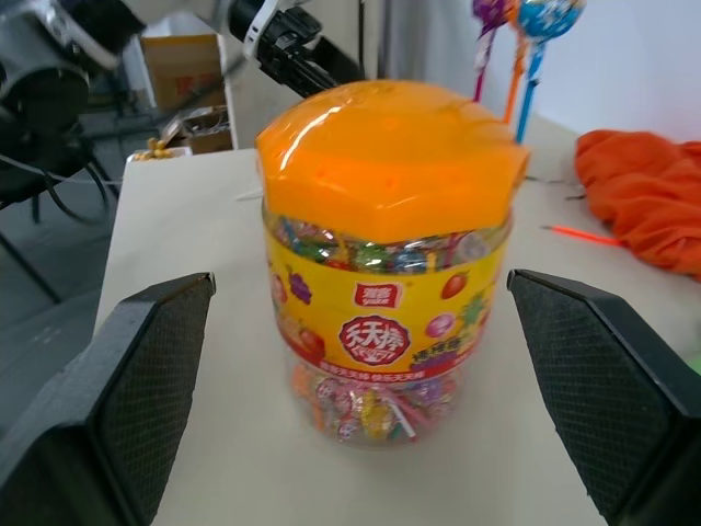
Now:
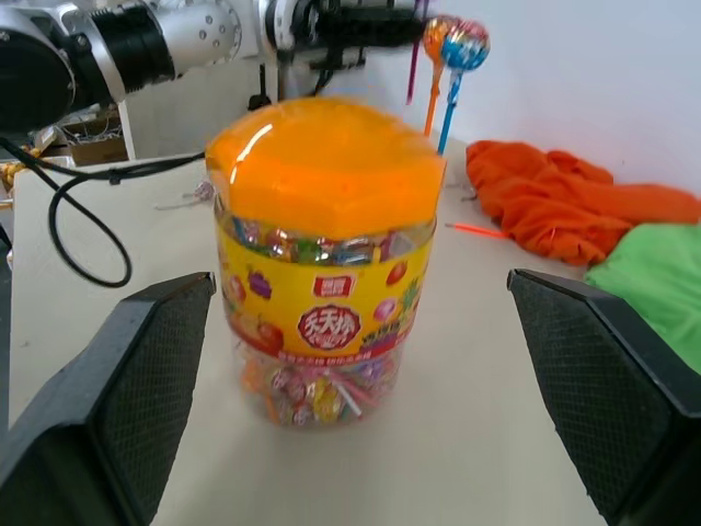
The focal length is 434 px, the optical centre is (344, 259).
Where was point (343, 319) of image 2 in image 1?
[389, 332]
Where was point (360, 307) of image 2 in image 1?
[409, 320]
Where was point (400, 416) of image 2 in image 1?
[460, 444]
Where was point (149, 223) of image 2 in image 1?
[231, 213]
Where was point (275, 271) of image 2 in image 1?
[314, 274]
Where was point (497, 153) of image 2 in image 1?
[615, 145]
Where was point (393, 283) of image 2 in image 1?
[450, 295]
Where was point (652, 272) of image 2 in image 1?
out of view
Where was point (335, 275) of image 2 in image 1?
[379, 283]
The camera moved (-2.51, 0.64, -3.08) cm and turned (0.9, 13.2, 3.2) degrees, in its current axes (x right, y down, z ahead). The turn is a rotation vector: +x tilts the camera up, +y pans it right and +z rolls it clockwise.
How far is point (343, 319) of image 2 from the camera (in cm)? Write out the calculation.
Match in image 1: (389, 332)
Lens distortion: small
With the camera's turn undone = (389, 332) rotated by (-0.9, -13.2, -3.2) degrees = (293, 339)
Shift in x = 293 − 343 = -50 px
Pixels from centre = 293 − 344 = -51 px
Depth = (focal length × move right − pixels from centre × move ahead) / shift = (434 × (-2.51) − (-51) × (-3.08)) / (-50) = (-1089.34 − 157.08) / (-50) = -1246.42 / (-50) = 24.9 cm
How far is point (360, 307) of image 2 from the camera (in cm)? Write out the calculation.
Match in image 1: (409, 320)
Lens distortion: small
With the camera's turn undone = (409, 320) rotated by (-0.9, -13.2, -3.2) degrees = (312, 326)
Shift in x = 312 − 360 = -48 px
Pixels from centre = 312 − 344 = -32 px
Depth = (focal length × move right − pixels from centre × move ahead) / shift = (434 × (-2.51) − (-32) × (-3.08)) / (-48) = (-1089.34 − 98.56) / (-48) = -1187.9 / (-48) = 24.7 cm
